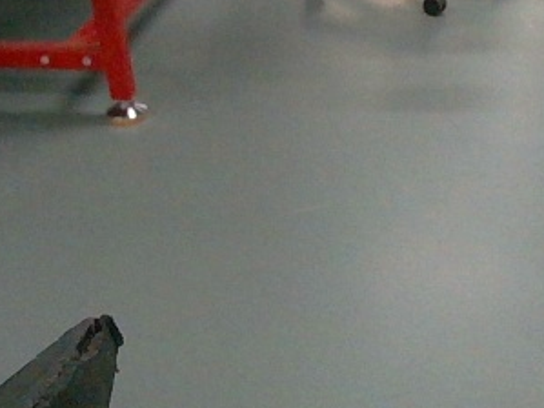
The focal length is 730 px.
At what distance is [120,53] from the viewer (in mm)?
1395

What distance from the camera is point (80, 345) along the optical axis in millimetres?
97

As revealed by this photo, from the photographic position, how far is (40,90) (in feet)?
5.272

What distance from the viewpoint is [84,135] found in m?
1.425

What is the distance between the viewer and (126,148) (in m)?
1.375

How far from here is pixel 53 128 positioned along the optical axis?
4.765ft

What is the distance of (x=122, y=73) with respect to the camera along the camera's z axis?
141.6 cm
